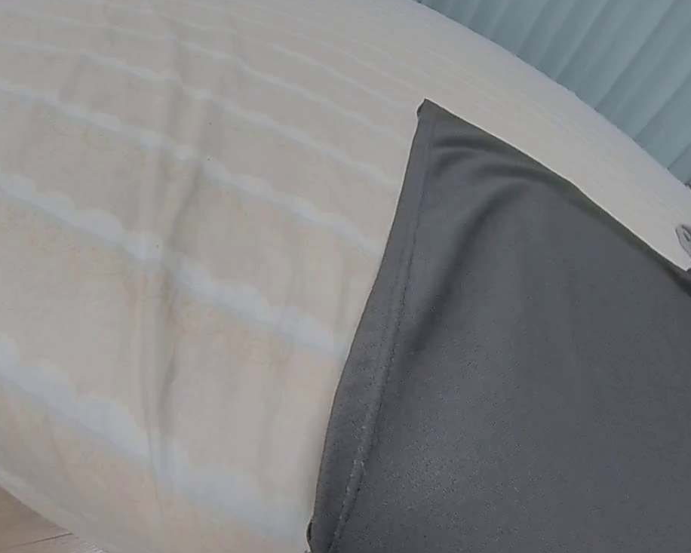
> Is the surface at (388, 322) located more distant from the camera compared to the surface at (575, 192)?
No.
> Is the surface at (548, 138) located more distant from the camera compared to the surface at (527, 530)?
Yes.
> Is the surface at (421, 120) located more distant from the camera compared to the surface at (486, 78)?
No.
> What is the distance between the camera and the surface at (150, 528)? A rough figure will do.
5 inches.
> Judging from the image, how far is the surface at (575, 192) from the surface at (388, 322)? A rough figure will do.
13 inches.
